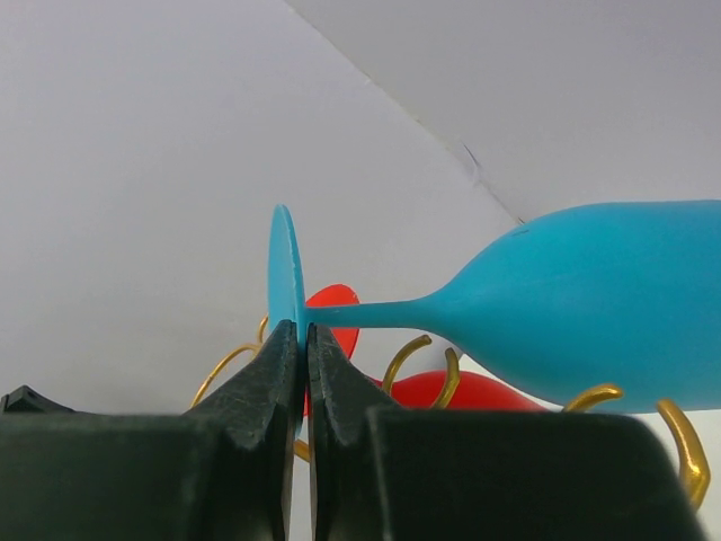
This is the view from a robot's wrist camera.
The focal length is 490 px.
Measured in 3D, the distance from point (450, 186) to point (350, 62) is 7.7in.
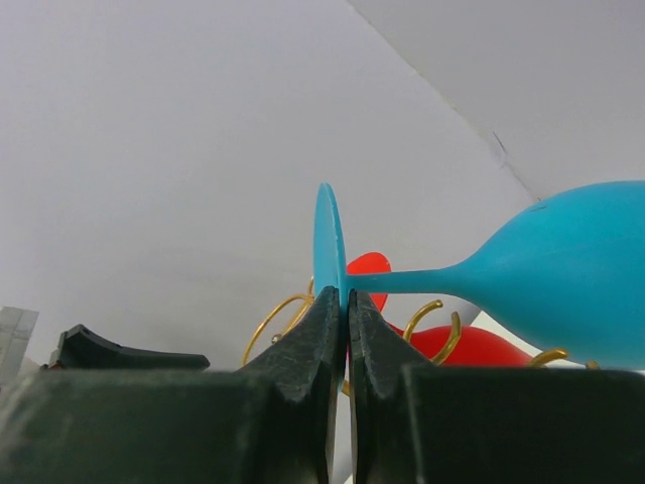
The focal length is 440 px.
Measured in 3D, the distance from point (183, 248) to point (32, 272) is 6.6in.
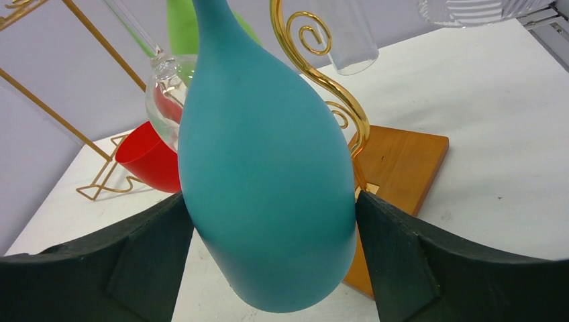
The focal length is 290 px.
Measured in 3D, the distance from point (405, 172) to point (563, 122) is 7.1in.
